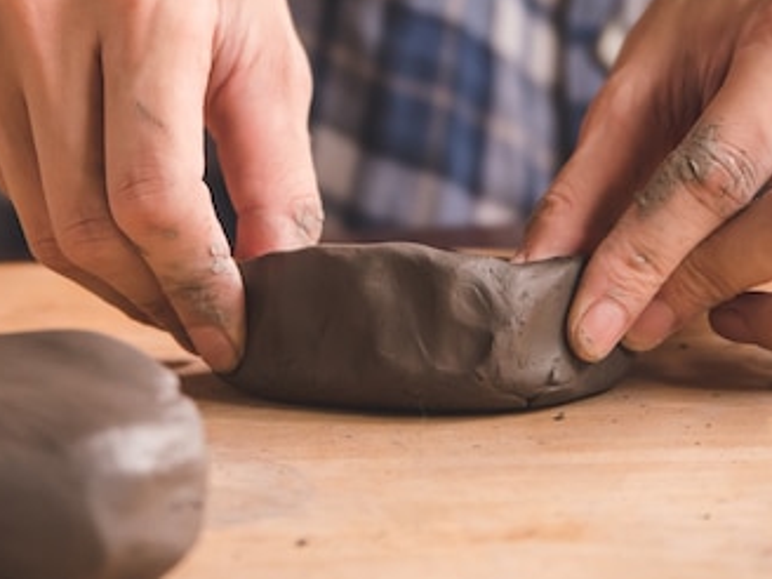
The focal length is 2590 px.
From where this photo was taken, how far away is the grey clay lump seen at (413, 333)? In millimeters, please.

~602 millimeters

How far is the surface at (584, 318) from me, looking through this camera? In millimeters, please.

~607 millimeters

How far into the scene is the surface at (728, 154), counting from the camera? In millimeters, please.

~606 millimeters

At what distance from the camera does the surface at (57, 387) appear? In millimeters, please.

~525 millimeters

